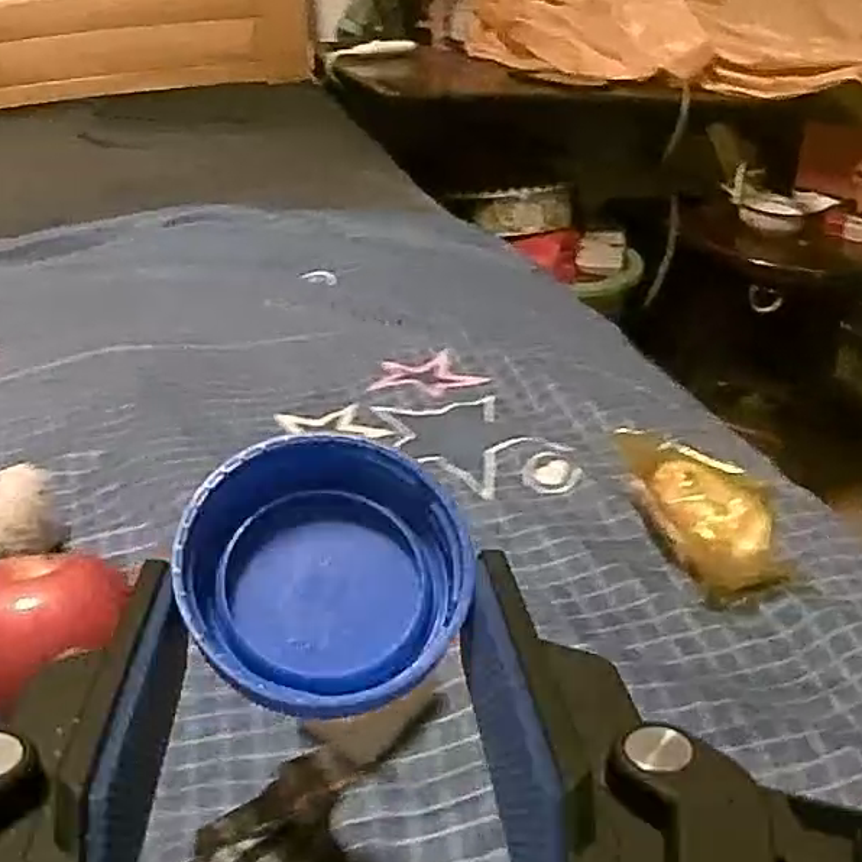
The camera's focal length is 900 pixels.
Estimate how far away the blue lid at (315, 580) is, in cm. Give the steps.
True size ≈ 3.8 cm
Edge pixels: (217, 671), (429, 477)
Size in the image = sqrt((429 - 217)^2 + (671 - 477)^2) = 287 px
Depth = focal length * true size / size in the image = 900 * 3.8 / 287 = 11.9 cm
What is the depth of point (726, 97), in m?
1.27
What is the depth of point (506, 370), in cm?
56.9
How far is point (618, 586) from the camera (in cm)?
37.5
